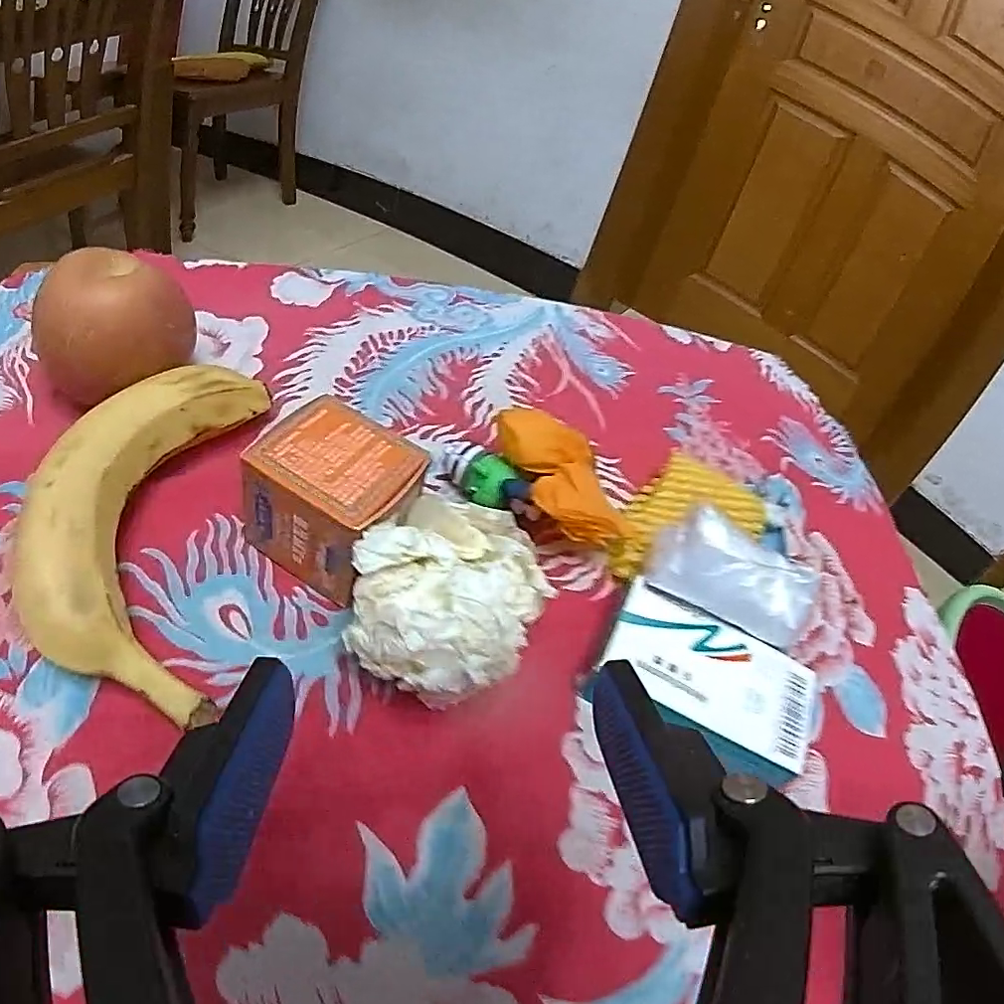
The width of the crumpled paper ball is 5 centimetres.
The segment joining the flowery tablecloth at (457,850) and the red floral tablecloth at (457,790) has a length of 2 centimetres.
